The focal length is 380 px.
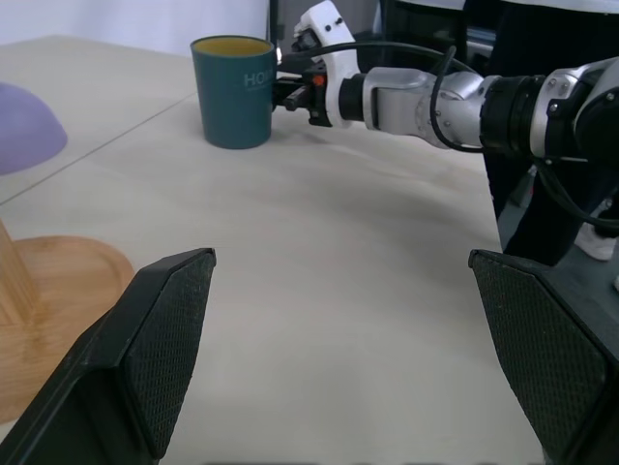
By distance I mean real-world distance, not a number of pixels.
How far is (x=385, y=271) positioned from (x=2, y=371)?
8.94 inches

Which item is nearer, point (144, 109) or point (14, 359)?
point (14, 359)

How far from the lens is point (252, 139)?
16.03 inches

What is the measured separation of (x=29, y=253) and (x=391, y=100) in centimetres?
31.0

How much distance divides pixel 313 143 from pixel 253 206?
0.474ft

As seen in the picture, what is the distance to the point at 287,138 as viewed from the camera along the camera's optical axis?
0.439 metres

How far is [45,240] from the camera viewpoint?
25.2cm

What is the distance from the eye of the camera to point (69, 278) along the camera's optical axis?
23.1 cm

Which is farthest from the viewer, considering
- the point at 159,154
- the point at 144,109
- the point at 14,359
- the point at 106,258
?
the point at 144,109

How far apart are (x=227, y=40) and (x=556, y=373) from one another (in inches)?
16.93

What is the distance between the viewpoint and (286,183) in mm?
357

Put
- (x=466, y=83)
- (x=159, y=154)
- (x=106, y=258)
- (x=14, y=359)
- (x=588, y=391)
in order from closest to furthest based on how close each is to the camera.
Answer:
(x=588, y=391) → (x=14, y=359) → (x=106, y=258) → (x=466, y=83) → (x=159, y=154)

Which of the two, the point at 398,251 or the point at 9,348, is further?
the point at 398,251

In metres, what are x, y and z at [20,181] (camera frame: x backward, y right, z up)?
(-0.329, -0.253, 0.046)

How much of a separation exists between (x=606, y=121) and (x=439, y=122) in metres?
0.121

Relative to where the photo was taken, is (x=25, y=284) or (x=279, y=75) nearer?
(x=25, y=284)

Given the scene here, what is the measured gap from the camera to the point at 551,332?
0.224 ft

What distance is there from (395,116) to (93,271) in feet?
0.927

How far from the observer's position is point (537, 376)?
7.2 cm

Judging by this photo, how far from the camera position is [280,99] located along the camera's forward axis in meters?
0.406

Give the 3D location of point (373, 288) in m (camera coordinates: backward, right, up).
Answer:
(-0.259, 0.044, -0.037)

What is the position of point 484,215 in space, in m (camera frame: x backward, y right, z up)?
(-0.344, 0.158, 0.017)

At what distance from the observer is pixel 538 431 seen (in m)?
0.072
